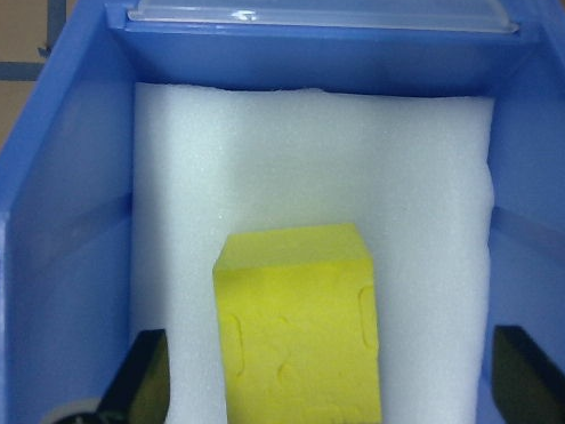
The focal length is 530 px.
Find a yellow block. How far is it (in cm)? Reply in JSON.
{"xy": [296, 298], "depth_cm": 19.4}
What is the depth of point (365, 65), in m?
0.234
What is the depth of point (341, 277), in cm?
19.4
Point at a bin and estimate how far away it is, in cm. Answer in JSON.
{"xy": [49, 218], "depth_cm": 17.2}
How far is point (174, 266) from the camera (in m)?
0.256
